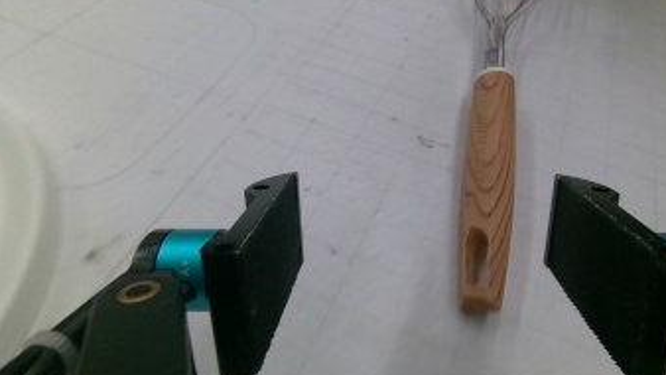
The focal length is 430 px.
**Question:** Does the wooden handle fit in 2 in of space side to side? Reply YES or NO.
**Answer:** YES

